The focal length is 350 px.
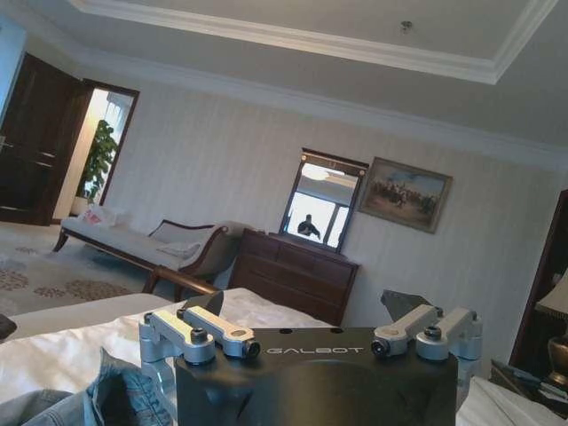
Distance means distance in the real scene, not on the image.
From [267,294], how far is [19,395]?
2.861 meters

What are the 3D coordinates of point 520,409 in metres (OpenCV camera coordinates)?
(0.844, 0.689, 1.246)

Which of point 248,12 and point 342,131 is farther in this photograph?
point 342,131

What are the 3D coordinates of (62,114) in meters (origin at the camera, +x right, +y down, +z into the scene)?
(-2.930, -1.355, 4.568)

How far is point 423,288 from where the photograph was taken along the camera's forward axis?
354.8 centimetres

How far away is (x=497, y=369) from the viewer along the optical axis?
218.8 cm

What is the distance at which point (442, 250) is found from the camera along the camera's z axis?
3.543 meters

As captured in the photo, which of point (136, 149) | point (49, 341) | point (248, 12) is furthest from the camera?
point (136, 149)

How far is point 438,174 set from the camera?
142.20 inches

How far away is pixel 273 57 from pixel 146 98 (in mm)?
2070

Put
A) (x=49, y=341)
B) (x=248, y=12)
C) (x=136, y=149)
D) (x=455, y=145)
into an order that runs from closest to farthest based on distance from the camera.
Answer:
(x=49, y=341) < (x=248, y=12) < (x=455, y=145) < (x=136, y=149)

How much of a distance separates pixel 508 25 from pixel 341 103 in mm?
1861

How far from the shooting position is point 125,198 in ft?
14.665

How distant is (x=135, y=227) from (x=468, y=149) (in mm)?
3944

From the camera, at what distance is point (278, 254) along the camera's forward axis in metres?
3.451

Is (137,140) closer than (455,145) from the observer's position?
No

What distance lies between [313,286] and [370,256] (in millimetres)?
770

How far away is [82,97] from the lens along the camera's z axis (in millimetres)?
4671

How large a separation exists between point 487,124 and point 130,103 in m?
4.277

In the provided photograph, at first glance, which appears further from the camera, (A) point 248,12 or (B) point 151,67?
(B) point 151,67

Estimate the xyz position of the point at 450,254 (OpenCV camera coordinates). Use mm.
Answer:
(1671, 370, 3522)

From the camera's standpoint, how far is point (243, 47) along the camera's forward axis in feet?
10.888

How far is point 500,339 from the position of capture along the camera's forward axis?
3343 mm
